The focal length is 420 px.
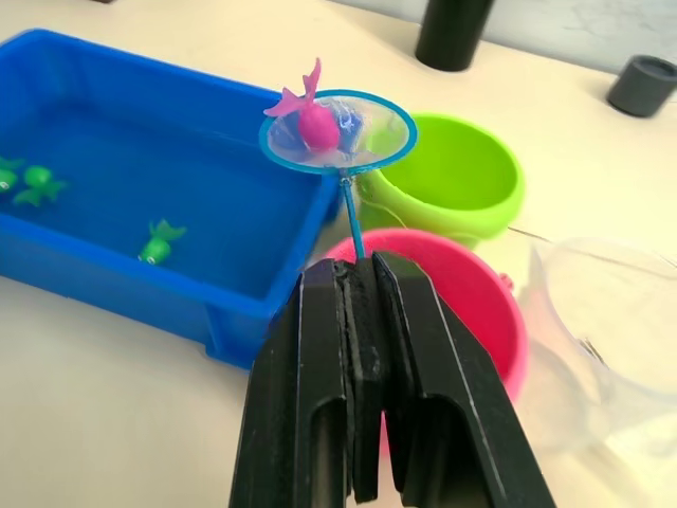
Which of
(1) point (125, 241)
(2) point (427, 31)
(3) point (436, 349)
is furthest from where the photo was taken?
(2) point (427, 31)

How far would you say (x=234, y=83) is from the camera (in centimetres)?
32.9

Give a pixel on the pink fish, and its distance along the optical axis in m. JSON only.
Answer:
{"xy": [312, 118], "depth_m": 0.199}

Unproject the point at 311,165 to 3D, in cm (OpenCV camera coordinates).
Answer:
(-1.2, -4.0, 19.4)

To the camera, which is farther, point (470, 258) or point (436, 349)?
point (470, 258)

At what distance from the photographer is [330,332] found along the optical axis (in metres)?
0.062

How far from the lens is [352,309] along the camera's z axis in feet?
0.230

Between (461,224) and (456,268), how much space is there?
0.111 ft

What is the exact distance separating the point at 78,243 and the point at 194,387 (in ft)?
0.333

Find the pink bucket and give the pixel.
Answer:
(465, 307)

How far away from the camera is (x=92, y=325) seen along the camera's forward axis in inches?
10.00

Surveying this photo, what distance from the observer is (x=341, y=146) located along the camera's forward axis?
0.646ft

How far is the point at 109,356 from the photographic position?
9.61 inches

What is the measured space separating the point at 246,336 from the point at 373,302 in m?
0.168

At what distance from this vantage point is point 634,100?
509mm

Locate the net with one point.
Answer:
(339, 131)

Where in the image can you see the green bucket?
(455, 180)

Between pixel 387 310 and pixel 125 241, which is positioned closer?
pixel 387 310

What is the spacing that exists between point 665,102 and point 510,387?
527mm

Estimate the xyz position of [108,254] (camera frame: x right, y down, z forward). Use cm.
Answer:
(-12.1, 0.2, 21.9)

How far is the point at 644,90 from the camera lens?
499mm
